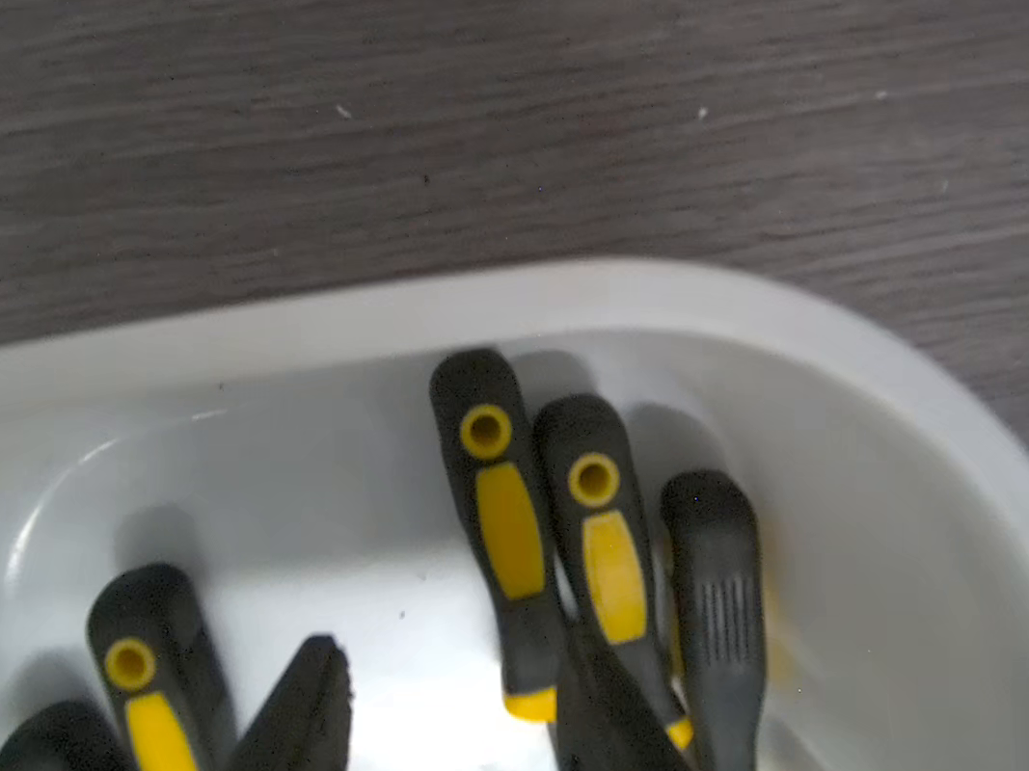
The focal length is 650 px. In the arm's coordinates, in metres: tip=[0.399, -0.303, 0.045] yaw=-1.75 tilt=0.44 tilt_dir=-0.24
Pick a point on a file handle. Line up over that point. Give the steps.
File handle: pixel (610, 550)
Going straight down, the gripper lands at: (438, 601)
Error right in the image ≈ 0.028 m
Error up in the image ≈ 0.013 m
Image right, in the arm's axes = (cos(yaw), sin(yaw)) = (cos(-1.75), sin(-1.75)) = (-0.178, -0.984)
Image up, in the arm's axes = (-sin(yaw), cos(yaw)) = (0.984, -0.178)
Move = error right * image right + error up * image up = 0.028 * (-0.178, -0.984) + 0.013 * (0.984, -0.178) = (0.008, -0.030) m
New position = tip + move = (0.399, -0.303) + (0.008, -0.030) = (0.407, -0.333) m
Distance to move = sqrt(0.008^2 + (-0.030)^2) = 0.031 m
Lined up already (within 0.02 m)? 0.031 >= 0.02, so no
